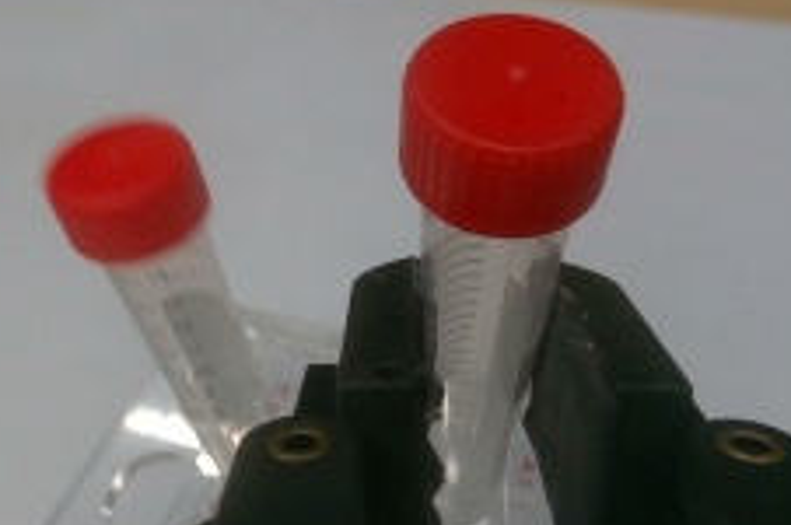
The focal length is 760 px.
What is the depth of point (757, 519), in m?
0.060
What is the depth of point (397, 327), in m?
0.085
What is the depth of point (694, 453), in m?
0.070
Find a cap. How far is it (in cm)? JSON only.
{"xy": [512, 103], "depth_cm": 5.5}
